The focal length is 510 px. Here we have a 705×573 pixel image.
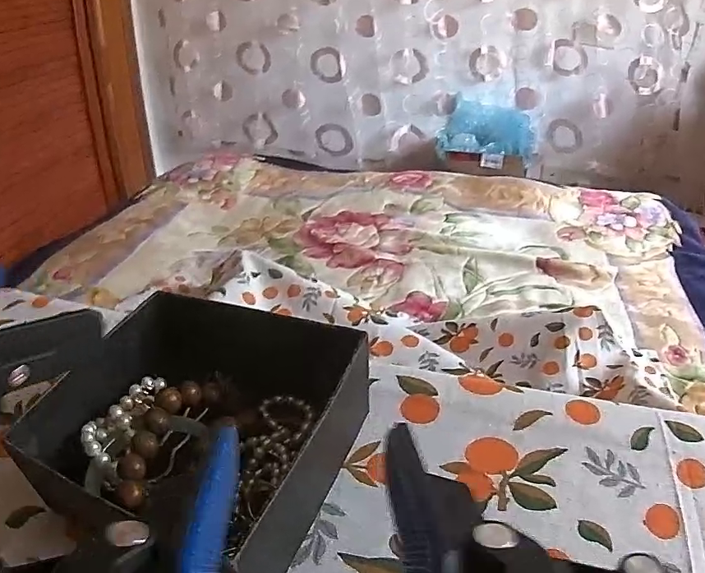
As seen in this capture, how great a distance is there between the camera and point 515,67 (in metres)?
1.78

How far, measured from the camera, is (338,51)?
1875mm

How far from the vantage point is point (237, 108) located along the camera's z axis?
2.08 meters

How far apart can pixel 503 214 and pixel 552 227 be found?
0.406 feet

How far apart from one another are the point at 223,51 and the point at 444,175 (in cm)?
122.3

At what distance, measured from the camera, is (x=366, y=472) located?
0.23 m

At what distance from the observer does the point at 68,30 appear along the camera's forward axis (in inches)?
39.77

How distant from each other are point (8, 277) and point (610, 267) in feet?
4.15

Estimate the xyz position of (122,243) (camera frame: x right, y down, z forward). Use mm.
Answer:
(-485, -95, 996)

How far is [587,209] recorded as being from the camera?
3.908ft

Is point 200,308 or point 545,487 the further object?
point 200,308

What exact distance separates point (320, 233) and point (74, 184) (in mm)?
654

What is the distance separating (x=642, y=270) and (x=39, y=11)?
4.854 feet

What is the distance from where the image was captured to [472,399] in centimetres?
27.3

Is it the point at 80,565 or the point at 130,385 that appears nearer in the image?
the point at 80,565

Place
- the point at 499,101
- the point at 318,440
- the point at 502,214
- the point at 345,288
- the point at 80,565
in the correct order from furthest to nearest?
the point at 499,101
the point at 502,214
the point at 345,288
the point at 318,440
the point at 80,565

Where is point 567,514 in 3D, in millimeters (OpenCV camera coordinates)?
(103, 105, 206)

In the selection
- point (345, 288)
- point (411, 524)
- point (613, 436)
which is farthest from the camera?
point (345, 288)

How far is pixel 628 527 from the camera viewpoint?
194 mm

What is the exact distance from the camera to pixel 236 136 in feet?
7.07

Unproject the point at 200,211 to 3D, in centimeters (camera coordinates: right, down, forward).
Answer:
(-37.2, -18.7, 120.0)

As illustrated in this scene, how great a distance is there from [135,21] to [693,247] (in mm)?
2304
